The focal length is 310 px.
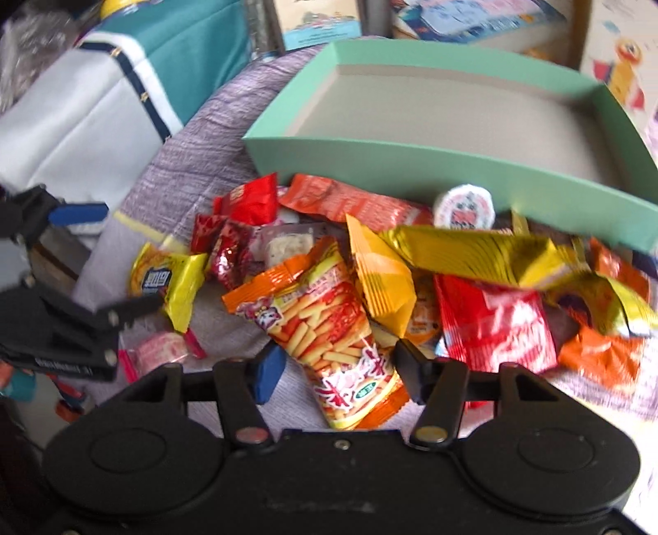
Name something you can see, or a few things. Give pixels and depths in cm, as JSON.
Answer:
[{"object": "purple cloth", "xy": [181, 173], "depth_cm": 32.4}, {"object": "green box", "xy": [432, 173], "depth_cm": 20.6}, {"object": "orange stick-snack bag", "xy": [329, 329], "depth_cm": 13.1}]

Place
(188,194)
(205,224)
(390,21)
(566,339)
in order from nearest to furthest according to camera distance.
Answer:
(566,339), (205,224), (188,194), (390,21)

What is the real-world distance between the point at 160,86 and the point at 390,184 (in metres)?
0.388

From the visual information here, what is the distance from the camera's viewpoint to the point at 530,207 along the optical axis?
0.641 ft

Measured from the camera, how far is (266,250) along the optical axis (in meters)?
0.214

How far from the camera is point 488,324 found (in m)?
0.151

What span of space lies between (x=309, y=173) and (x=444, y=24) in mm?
398

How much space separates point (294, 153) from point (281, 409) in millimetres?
189

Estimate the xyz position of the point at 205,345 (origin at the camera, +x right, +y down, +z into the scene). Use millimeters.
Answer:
(-100, 55, 207)

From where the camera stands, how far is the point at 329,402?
12.5cm

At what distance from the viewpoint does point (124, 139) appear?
12.52 inches

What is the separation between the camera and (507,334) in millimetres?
147

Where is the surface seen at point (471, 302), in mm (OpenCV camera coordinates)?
(71, 16, 155)

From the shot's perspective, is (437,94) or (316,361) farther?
(437,94)

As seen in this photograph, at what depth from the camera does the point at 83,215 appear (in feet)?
0.592

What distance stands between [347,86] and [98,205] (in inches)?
12.56

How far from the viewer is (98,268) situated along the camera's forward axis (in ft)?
0.907

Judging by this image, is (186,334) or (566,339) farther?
(186,334)
